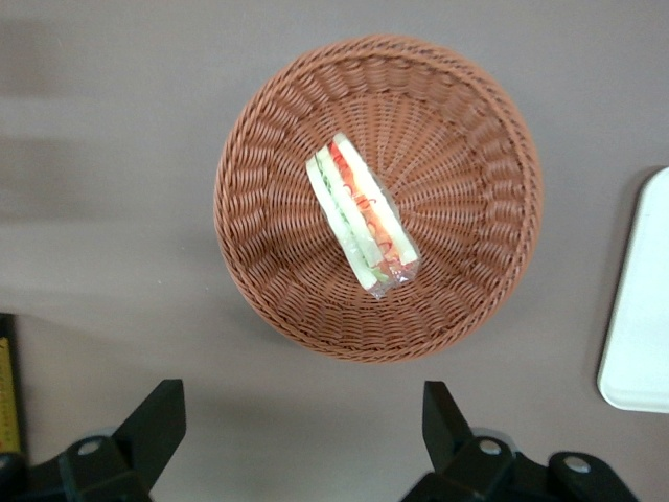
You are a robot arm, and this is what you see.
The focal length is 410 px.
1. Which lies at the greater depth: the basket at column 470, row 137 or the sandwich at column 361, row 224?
The basket.
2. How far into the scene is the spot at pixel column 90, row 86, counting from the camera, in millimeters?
403 millimeters.
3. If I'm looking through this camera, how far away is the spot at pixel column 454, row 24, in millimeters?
377 millimeters.
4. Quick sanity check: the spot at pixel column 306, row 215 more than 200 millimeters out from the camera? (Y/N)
Y.
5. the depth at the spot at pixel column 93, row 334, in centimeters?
46.3 centimeters.
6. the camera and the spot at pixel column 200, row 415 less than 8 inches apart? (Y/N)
N.
